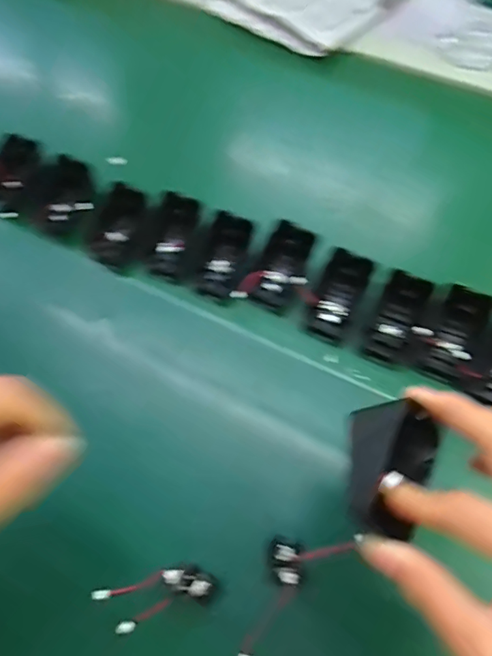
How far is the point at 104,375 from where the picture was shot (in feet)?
1.279

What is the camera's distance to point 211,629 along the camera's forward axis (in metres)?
0.356

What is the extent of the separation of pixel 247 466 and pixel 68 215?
0.290 meters

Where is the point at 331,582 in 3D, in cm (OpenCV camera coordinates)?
(6.4, 19.0, 36.3)

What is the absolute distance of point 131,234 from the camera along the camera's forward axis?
1.476 feet

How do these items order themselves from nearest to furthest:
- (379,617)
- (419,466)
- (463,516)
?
(463,516), (419,466), (379,617)

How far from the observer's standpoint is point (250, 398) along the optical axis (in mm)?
393

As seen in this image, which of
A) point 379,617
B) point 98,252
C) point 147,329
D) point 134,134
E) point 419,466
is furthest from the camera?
point 134,134

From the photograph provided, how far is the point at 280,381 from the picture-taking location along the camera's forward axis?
39.7 centimetres

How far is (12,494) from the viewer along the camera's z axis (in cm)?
21.7

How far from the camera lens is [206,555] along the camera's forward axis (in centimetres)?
37.0

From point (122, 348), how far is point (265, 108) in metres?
0.778

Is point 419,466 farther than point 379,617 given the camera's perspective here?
No

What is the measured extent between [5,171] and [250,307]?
0.276m

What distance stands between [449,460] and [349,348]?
0.165 metres

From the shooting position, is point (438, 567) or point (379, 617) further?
point (379, 617)

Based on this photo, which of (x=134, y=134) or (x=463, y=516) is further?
(x=134, y=134)

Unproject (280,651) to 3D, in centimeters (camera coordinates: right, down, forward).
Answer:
(2.5, 23.3, 35.2)

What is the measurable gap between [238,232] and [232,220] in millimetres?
12

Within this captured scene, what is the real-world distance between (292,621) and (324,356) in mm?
200

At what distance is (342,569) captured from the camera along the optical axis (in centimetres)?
36.5

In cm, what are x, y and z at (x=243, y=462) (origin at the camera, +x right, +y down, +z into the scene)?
(-0.2, 10.7, 38.8)

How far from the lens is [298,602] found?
1.186ft
